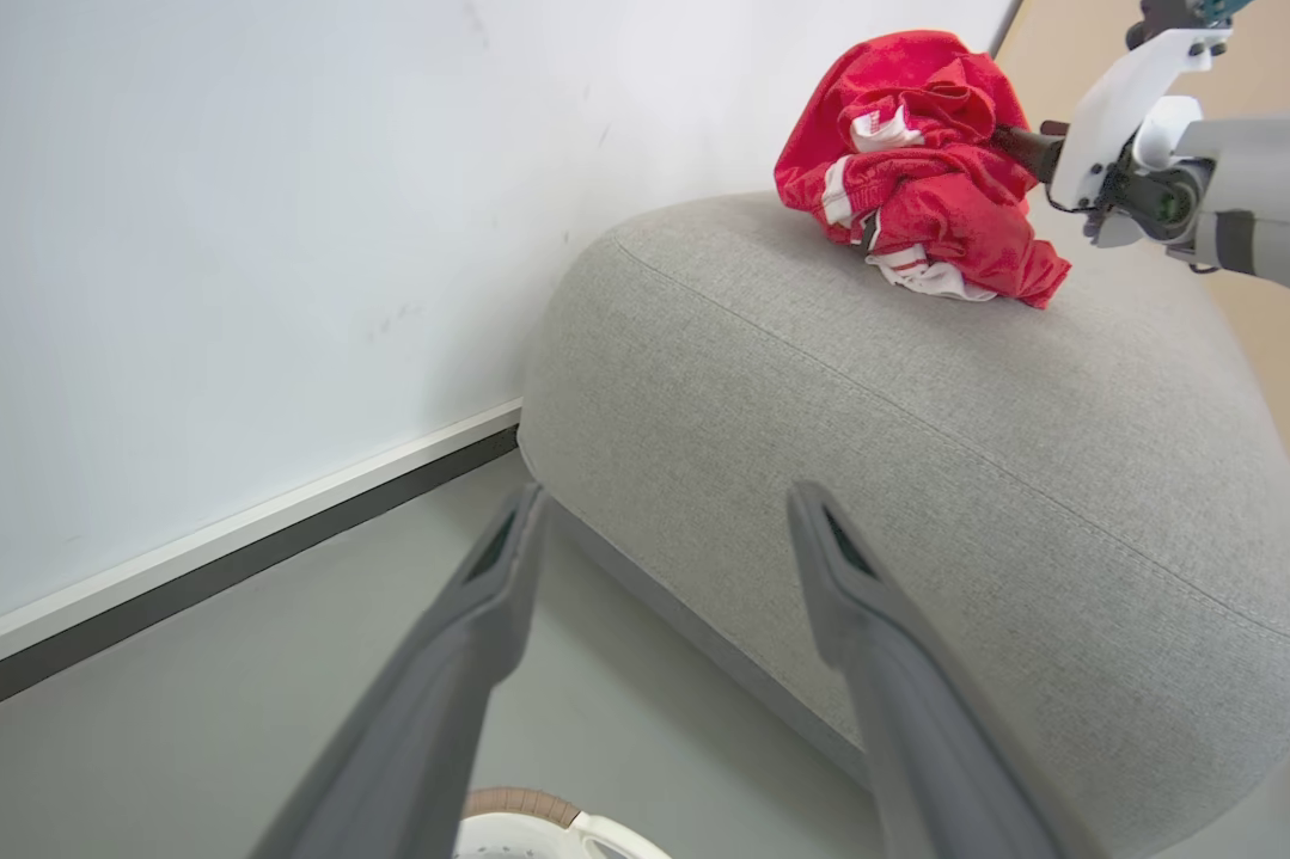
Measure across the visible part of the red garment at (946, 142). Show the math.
True size ≈ 12.9 cm
Endpoints: (913, 246), (975, 55)
Size in the image = √((975 − 913)² + (246 − 55)²) = 201 px
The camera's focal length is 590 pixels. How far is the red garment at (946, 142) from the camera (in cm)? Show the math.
Distance = focal length × true size ÷ size in the image = 590 × 12.9 ÷ 201 = 37.9 cm
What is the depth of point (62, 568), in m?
0.373
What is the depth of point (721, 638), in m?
0.463
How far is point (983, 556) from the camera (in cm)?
31.5
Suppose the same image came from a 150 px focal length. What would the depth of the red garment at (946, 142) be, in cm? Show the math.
Distance = focal length × true size ÷ size in the image = 150 × 12.9 ÷ 201 = 9.6 cm
